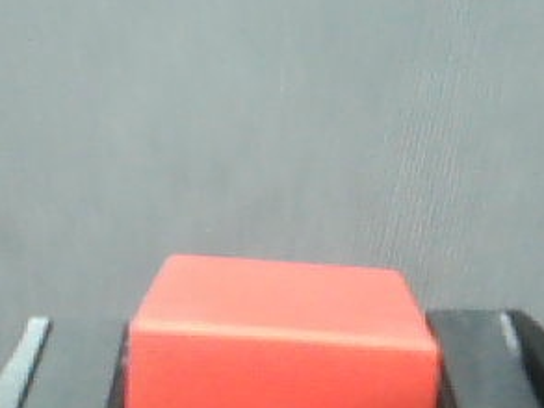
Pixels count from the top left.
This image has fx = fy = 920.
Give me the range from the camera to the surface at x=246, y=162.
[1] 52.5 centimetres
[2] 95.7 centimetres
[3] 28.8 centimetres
[3]
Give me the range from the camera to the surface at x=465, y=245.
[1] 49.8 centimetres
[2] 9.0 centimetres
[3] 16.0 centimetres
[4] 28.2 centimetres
[4]
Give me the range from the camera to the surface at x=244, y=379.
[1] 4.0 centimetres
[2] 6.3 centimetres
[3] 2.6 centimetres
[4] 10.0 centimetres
[4]
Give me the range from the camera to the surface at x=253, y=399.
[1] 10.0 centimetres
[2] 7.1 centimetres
[1]
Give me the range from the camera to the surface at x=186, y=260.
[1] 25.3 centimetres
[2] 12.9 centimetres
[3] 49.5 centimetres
[2]
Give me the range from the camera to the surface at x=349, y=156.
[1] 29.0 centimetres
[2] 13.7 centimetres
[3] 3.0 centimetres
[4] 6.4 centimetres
[1]
